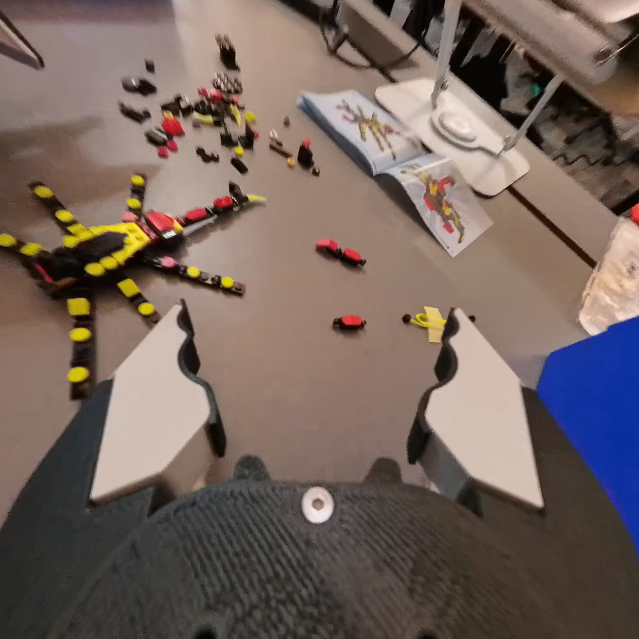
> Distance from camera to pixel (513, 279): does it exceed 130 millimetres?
Yes
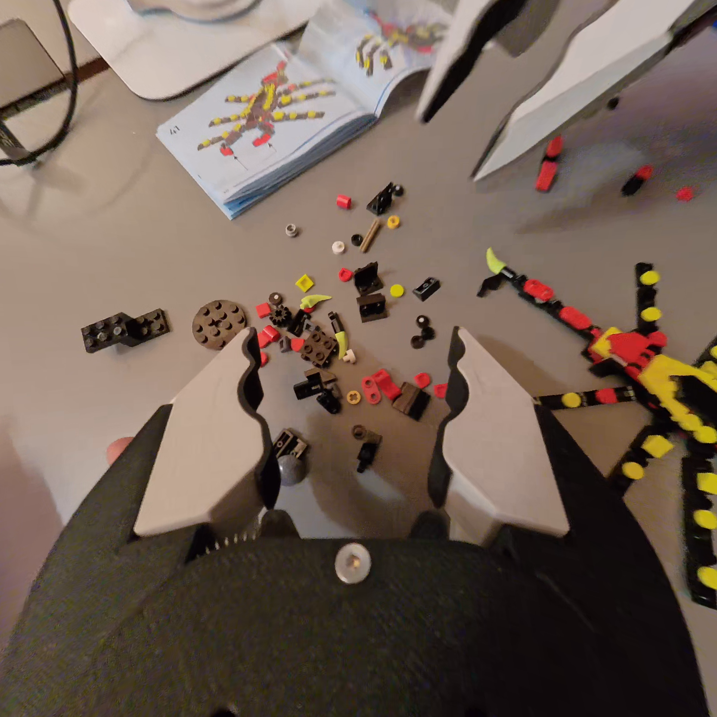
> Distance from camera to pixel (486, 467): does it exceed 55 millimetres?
Yes
